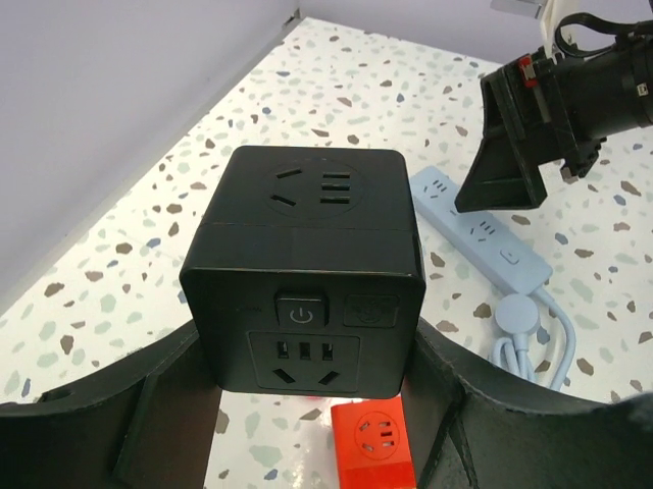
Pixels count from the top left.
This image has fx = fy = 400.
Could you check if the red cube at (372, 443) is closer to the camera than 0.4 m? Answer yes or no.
yes
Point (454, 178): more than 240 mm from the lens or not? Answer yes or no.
yes
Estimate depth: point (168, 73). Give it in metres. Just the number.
0.520
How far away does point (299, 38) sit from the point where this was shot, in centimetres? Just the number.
66.3
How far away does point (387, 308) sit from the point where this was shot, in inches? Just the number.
3.8
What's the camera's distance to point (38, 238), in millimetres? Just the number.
440
